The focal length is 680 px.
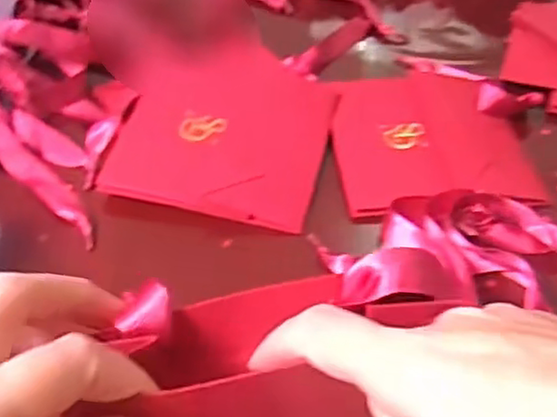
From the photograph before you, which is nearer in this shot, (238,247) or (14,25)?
(238,247)

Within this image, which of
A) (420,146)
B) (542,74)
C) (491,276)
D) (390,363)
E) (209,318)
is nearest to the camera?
(390,363)

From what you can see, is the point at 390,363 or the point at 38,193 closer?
the point at 390,363

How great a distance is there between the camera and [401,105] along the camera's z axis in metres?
0.515

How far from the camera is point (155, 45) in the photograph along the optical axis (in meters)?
0.569

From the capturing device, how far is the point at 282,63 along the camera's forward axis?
1.813 ft

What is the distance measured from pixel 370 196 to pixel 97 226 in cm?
18.4

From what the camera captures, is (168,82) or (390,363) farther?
(168,82)

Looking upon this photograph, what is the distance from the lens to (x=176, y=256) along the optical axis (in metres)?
0.427

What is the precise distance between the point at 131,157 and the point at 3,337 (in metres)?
0.280

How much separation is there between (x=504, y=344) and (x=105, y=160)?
34.4cm

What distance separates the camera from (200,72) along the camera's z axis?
536mm

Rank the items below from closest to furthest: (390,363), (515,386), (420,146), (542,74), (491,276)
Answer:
(515,386)
(390,363)
(491,276)
(420,146)
(542,74)

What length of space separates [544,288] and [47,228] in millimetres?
314

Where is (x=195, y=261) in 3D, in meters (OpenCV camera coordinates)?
(-0.052, 0.033, 0.426)

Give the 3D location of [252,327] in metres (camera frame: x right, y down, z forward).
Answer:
(-0.009, 0.041, 0.236)

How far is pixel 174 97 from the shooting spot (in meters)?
0.506

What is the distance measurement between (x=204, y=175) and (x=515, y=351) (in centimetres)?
31.1

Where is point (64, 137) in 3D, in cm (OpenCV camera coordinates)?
(-15.5, -5.2, 48.8)

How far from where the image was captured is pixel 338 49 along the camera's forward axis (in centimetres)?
57.2

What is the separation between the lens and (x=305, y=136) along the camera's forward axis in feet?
1.610

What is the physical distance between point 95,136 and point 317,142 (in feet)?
0.517

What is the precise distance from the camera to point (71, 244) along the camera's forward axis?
0.428m
